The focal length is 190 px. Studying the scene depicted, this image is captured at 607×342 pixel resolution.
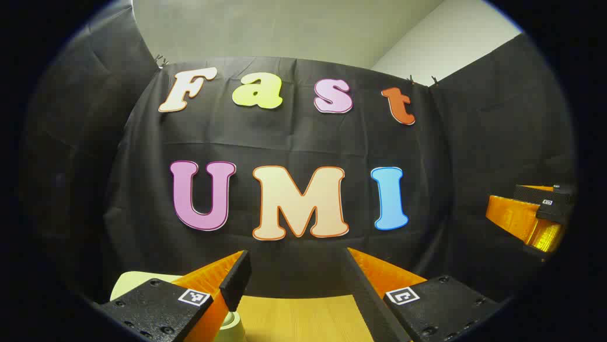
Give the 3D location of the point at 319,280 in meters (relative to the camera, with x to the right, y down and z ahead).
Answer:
(0.066, 0.492, 0.618)

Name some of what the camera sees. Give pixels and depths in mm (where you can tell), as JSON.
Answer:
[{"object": "pale cream plastic garbage bin", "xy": [232, 339]}, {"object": "black cloth booth wall", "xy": [299, 141], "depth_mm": 738}, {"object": "light wooden desk", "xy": [299, 328]}]

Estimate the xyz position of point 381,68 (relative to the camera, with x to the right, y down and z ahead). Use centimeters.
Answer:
(99.9, -145.9, 188.6)

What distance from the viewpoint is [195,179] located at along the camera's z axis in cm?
64.1

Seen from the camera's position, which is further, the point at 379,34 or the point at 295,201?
the point at 379,34

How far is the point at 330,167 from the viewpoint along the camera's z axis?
0.71 meters

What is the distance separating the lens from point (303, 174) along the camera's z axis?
69.9cm

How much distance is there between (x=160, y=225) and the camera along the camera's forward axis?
581 mm

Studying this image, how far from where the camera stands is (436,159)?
0.72 m

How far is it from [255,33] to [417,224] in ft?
8.16

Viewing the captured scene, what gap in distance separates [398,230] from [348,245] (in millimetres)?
222

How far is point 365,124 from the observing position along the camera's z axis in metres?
0.78

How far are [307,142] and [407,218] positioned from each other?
546 mm

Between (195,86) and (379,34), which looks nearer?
(195,86)

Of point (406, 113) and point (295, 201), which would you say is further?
point (406, 113)

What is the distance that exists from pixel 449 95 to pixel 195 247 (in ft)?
5.03

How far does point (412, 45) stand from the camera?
1.24 m

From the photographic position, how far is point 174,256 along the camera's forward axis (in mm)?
571
